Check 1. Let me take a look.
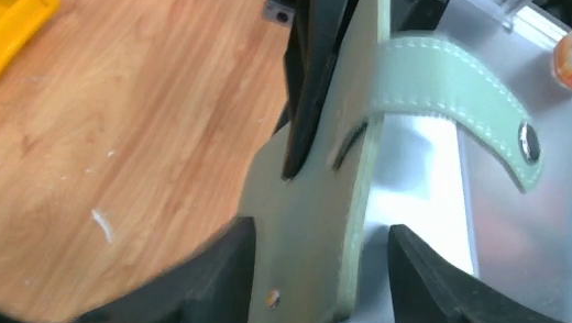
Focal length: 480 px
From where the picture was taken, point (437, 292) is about 8.5cm away.
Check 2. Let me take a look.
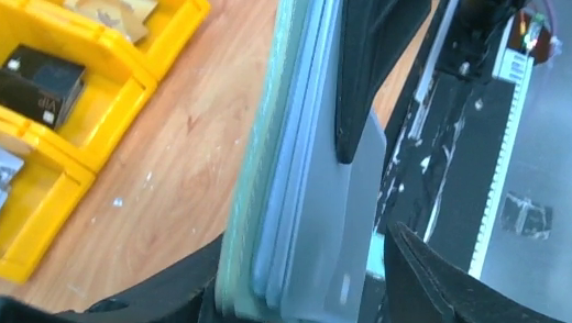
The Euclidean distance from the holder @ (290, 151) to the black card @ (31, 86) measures 49.7cm.
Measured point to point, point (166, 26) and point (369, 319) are 41.1cm apart.
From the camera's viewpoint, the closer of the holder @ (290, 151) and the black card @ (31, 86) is the holder.
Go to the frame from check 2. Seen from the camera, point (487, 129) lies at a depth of 54.9cm.
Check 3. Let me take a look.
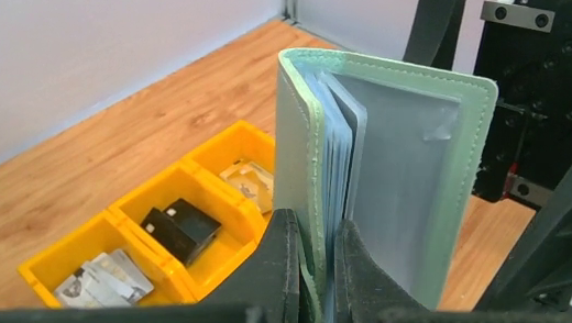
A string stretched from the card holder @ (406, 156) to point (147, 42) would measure 82.7cm.
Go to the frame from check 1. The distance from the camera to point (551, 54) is 82.9cm.
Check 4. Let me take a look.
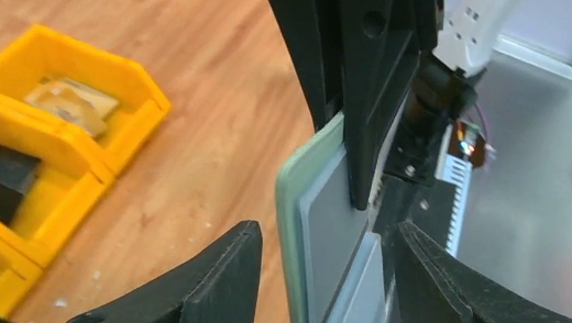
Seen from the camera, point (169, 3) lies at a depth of 76.5cm.
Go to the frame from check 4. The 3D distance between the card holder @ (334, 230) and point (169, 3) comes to 67.9cm.
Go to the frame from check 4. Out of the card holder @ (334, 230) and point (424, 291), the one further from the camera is the card holder @ (334, 230).
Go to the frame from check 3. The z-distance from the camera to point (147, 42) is 90.9cm.
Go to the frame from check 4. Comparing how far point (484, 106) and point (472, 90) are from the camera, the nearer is point (472, 90).
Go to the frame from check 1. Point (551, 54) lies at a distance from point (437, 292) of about 90.0cm.
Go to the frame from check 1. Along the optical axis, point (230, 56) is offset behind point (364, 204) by 44.3cm.
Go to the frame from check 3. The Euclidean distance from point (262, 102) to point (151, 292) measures 42.3cm.
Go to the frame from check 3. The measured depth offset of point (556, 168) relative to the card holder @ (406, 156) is 3.6cm.
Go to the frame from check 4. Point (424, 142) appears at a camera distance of 65.8cm.
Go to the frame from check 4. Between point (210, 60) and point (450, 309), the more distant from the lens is point (210, 60).
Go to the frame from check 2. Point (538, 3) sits 63.0cm from the camera.
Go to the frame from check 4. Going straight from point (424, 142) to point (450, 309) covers 60.7cm.
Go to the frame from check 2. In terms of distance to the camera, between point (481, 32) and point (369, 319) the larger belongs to point (481, 32).
